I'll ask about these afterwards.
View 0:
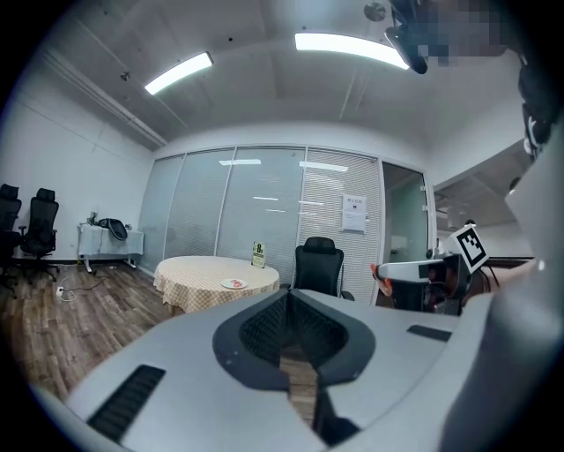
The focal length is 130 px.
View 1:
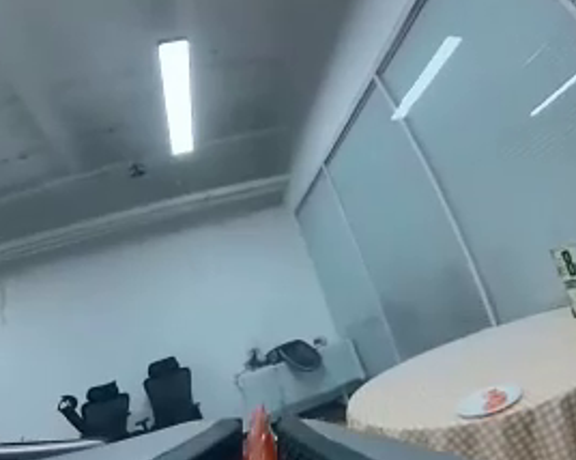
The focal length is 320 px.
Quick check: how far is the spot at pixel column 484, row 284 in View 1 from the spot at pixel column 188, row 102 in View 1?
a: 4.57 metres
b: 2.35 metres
b
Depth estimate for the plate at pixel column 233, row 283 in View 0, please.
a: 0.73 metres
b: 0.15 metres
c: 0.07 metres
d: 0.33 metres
a
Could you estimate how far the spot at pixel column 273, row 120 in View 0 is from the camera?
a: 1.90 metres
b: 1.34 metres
a
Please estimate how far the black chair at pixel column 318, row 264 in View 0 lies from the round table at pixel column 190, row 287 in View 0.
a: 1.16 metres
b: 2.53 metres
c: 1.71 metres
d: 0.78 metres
a
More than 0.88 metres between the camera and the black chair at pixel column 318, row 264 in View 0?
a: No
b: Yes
b
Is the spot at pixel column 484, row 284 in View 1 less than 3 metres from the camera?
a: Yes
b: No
a
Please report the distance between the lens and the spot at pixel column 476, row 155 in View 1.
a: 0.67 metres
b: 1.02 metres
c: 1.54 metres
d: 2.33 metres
c
